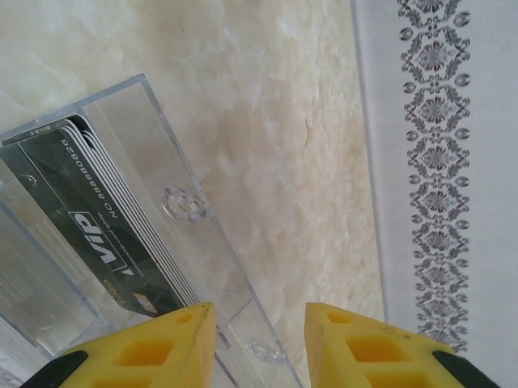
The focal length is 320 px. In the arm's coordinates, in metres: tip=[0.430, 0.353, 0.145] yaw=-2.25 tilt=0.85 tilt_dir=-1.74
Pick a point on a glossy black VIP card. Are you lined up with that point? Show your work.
Glossy black VIP card: at (74, 194)
Going straight down, the gripper lands at: (195, 288)
Gap right in the image ~ -0.035 m
Gap up in the image ~ 0.036 m
Image right, in the arm's axes = (cos(yaw), sin(yaw)) = (cos(-2.25), sin(-2.25)) = (-0.628, -0.778)
Image up, in the arm's axes = (-sin(yaw), cos(yaw)) = (0.778, -0.628)
Move = gap right * image right + gap up * image up = -0.035 * (-0.628, -0.778) + 0.036 * (0.778, -0.628) = (0.050, 0.005) m
New position = tip + move = (0.430, 0.353) + (0.050, 0.005) = (0.480, 0.358) m
Distance to move = sqrt(0.050**2 + 0.005**2) = 0.050 m
Lined up (within 0.02 m)? 0.050 >= 0.02, so no
